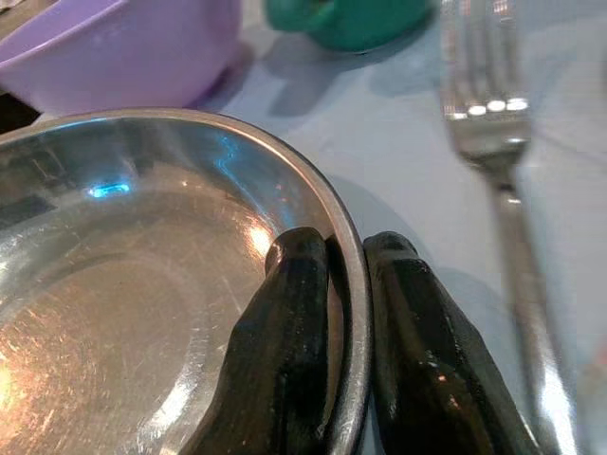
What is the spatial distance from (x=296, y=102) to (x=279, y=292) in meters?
0.13

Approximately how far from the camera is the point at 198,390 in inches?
4.18

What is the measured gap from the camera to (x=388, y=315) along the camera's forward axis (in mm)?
69

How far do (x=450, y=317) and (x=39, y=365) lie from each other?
128 millimetres

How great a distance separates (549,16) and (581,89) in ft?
0.15

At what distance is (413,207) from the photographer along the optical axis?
0.12 meters

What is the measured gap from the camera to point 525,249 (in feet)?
0.32

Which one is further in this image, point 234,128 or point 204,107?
point 204,107

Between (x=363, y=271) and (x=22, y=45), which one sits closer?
(x=363, y=271)

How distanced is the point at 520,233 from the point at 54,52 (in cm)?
17.7

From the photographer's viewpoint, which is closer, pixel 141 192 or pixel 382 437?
pixel 382 437

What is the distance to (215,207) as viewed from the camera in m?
0.14

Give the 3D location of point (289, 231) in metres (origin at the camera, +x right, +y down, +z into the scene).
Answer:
(-0.004, 0.002, 0.095)

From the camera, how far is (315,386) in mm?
63

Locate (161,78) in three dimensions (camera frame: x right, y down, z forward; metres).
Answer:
(-0.066, -0.066, 0.176)

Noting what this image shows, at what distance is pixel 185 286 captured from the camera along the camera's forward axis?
12.9cm

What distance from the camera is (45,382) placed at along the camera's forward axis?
0.12 m

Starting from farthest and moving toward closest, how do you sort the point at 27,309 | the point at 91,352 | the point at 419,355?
1. the point at 27,309
2. the point at 91,352
3. the point at 419,355

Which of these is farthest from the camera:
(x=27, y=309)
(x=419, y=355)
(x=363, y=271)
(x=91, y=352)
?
(x=27, y=309)

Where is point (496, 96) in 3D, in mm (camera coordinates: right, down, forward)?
(66, -43, 133)

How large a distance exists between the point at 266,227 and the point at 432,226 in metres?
0.05

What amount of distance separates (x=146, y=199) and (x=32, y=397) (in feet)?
0.25

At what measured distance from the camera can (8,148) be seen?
15.0cm
